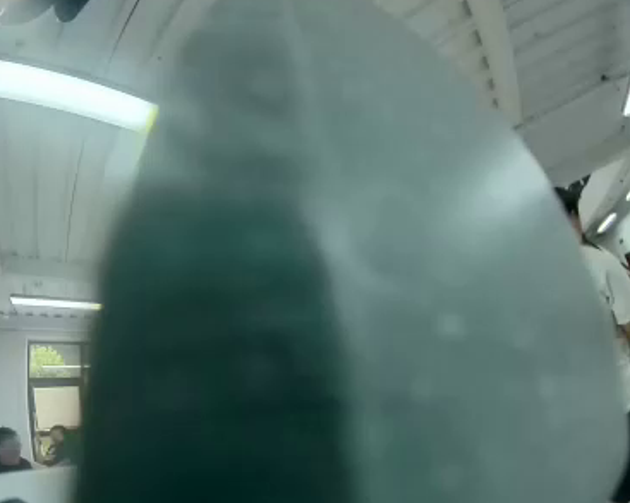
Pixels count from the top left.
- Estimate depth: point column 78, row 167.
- approximately 144.3 cm
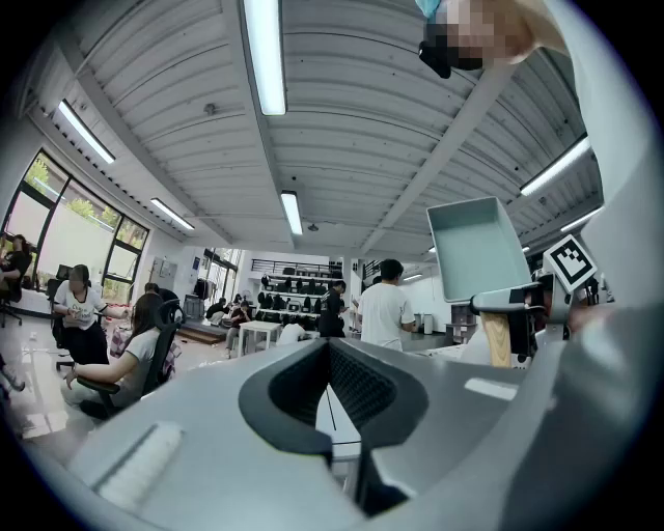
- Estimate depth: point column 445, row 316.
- approximately 456.2 cm
